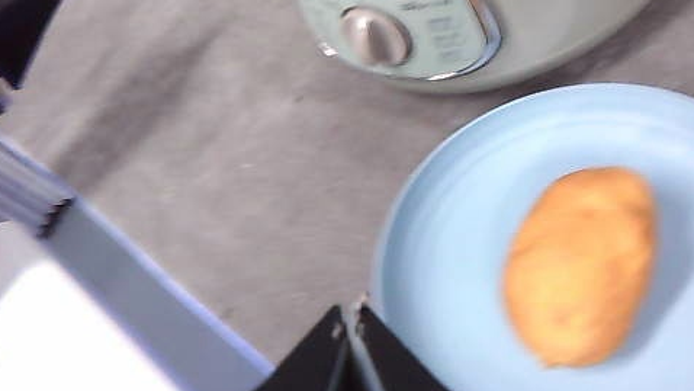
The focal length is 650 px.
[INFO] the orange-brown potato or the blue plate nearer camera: the orange-brown potato
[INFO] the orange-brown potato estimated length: 3 inches
